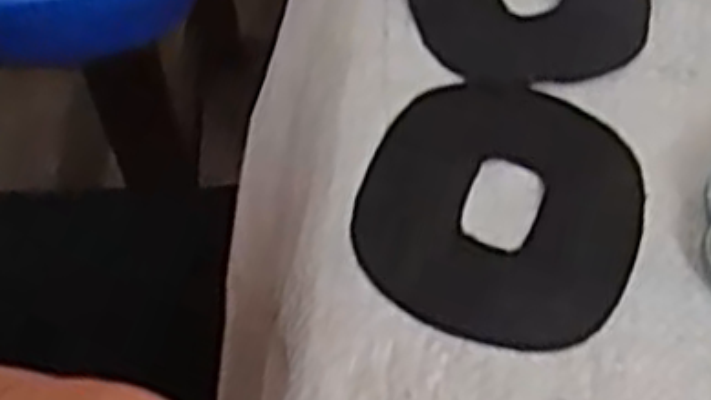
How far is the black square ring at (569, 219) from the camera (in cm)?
33.7
